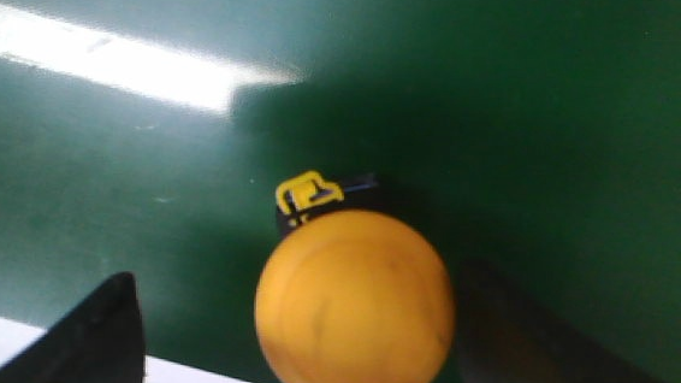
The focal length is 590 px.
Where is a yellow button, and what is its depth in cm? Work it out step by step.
Pixel: (356, 298)
Edge pixels: (255, 311), (454, 311)
Size in pixels = 454 - 255 = 199 px
Physical size ≈ 3.8 cm
Distance from the camera = focal length · physical size / size in pixels = 590 · 3.8 / 199 = 11.3 cm
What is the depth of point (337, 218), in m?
0.118
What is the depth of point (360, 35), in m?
0.180
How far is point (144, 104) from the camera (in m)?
0.182
